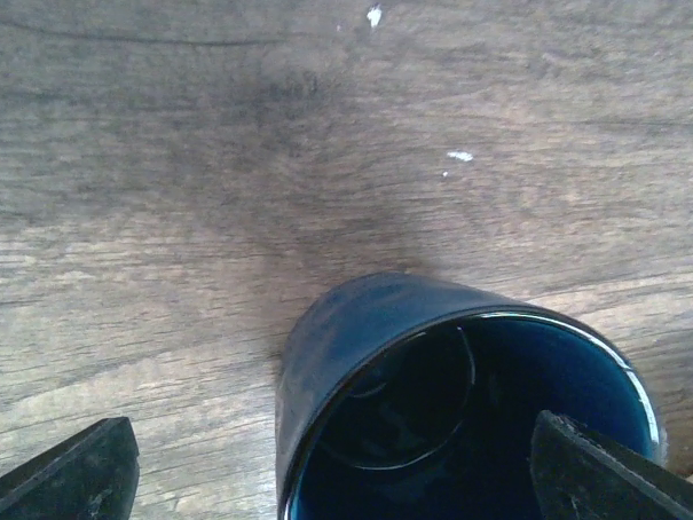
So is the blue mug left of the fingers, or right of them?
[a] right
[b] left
[a] right
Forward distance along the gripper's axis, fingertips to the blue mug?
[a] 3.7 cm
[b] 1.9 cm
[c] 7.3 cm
[c] 7.3 cm
